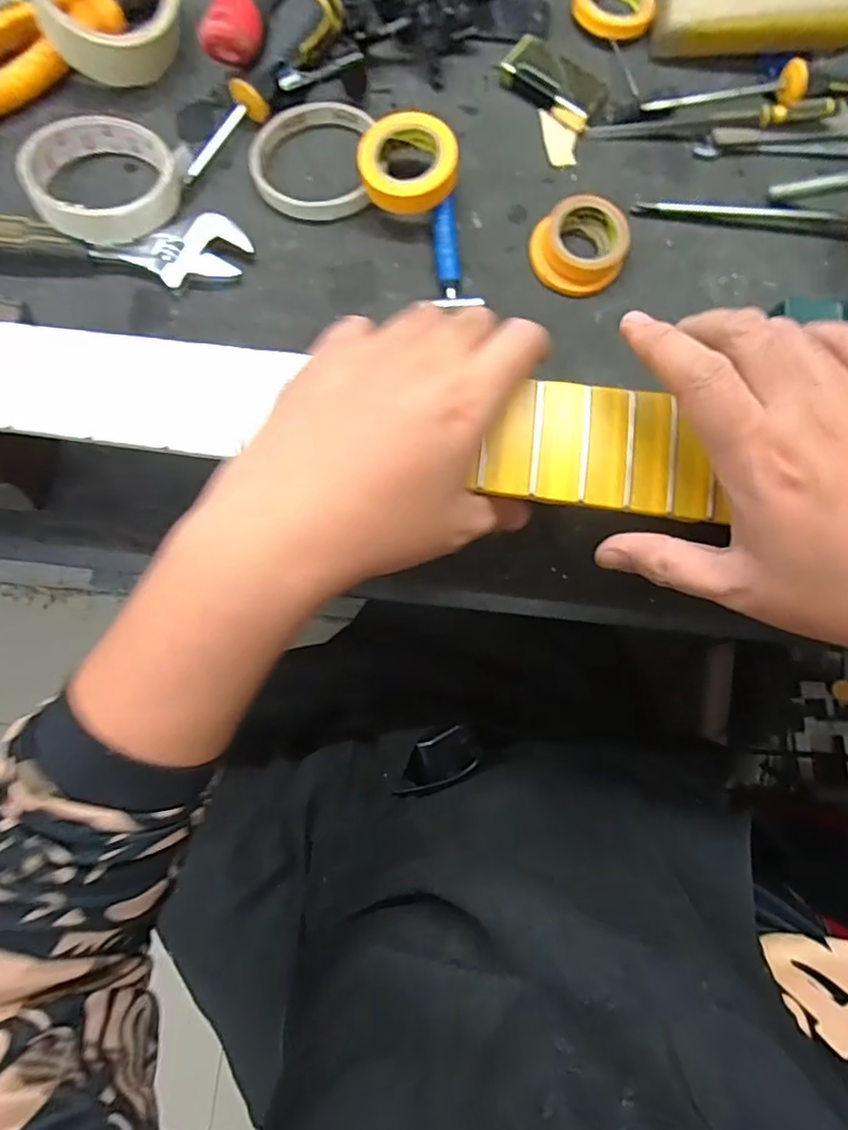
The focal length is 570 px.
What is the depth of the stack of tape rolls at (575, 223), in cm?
36.9
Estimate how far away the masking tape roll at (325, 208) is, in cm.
37.5
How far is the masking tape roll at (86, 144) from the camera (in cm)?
35.7
